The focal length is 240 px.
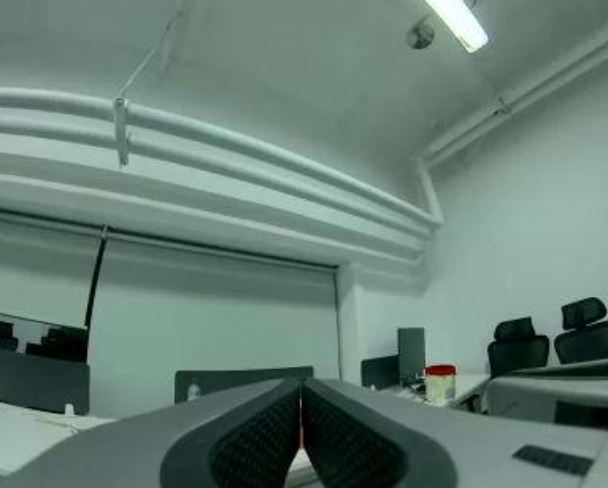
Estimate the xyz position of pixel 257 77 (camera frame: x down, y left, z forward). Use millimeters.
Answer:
(-1567, 419, 2000)

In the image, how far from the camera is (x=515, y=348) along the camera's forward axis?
1463 millimetres

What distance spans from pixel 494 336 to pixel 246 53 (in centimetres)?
321.5

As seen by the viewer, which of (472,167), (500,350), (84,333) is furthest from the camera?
(472,167)

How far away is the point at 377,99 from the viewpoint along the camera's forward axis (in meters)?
2.211

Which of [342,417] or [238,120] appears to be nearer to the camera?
[342,417]

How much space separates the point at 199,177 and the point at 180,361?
1.184 m

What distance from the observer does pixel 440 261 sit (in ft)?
7.910

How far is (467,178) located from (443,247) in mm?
804

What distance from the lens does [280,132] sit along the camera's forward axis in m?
2.073

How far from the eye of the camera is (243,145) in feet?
3.801

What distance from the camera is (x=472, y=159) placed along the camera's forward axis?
2.314 m

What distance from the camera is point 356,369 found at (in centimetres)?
171.4

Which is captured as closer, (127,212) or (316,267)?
(127,212)

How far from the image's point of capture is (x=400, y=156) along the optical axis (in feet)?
9.335

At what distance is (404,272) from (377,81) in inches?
75.99

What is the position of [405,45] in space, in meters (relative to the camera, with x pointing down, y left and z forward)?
(-1.752, -0.892, 1.713)

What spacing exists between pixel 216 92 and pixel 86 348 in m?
2.179

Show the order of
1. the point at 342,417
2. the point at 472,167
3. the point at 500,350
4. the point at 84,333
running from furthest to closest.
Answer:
1. the point at 472,167
2. the point at 500,350
3. the point at 84,333
4. the point at 342,417

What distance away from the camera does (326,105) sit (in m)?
2.287

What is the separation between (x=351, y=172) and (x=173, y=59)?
2004 millimetres

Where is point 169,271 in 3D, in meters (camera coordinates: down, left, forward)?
(0.173, 0.899, 1.466)
